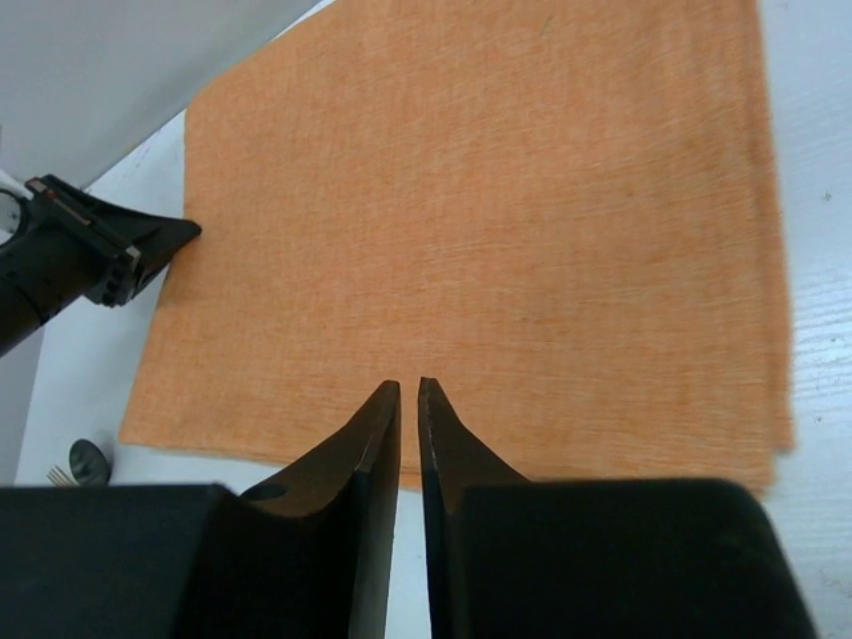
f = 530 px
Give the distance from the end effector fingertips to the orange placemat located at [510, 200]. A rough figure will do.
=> About 6 in.
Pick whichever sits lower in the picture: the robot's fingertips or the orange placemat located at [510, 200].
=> The robot's fingertips.
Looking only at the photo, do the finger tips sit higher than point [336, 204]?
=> No.
